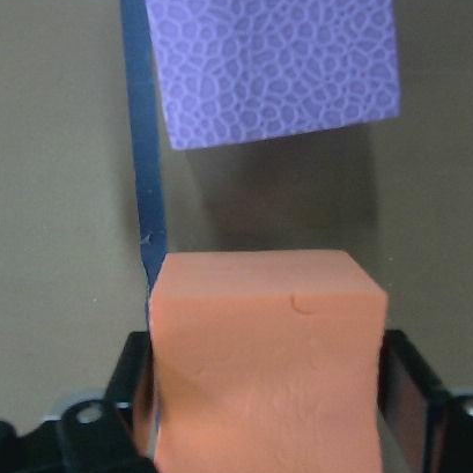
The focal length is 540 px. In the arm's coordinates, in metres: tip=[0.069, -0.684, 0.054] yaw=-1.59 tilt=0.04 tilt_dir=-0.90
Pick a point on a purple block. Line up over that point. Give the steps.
Purple block: pixel (273, 41)
Spot straight below the gripper: (266, 356)
Gap right in the picture: about 0.000 m
Gap up in the picture: about 0.087 m
Picture right, in the arm's axes = (cos(yaw), sin(yaw)) = (cos(-1.59), sin(-1.59)) = (-0.019, -1.000)
Picture up, in the arm's axes = (-sin(yaw), cos(yaw)) = (1.000, -0.019)
Move = gap right * picture right + gap up * picture up = 0.000 * (-0.019, -1.000) + 0.087 * (1.000, -0.019) = (0.087, -0.002) m
Target = tip + move = (0.069, -0.684) + (0.087, -0.002) = (0.156, -0.686) m
Length of the move = sqrt(0.087^2 + (-0.002)^2) = 0.087 m
Lined up already (within 0.02 m)? 0.087 >= 0.02, so no
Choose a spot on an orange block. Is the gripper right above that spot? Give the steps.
Orange block: pixel (268, 337)
Spot straight below the gripper: (266, 356)
Gap right in the picture: about -0.001 m
Gap up in the picture: about 0.014 m
Picture right, in the arm's axes = (cos(yaw), sin(yaw)) = (cos(-1.59), sin(-1.59)) = (-0.019, -1.000)
Picture up, in the arm's axes = (-sin(yaw), cos(yaw)) = (1.000, -0.019)
Move = gap right * picture right + gap up * picture up = -0.001 * (-0.019, -1.000) + 0.014 * (1.000, -0.019) = (0.014, 0.001) m
Target = tip + move = (0.069, -0.684) + (0.014, 0.001) = (0.083, -0.683) m
Length of the move = sqrt(0.014^2 + 0.001^2) = 0.014 m
Lined up (within 0.02 m)? 0.014 < 0.02, so yes
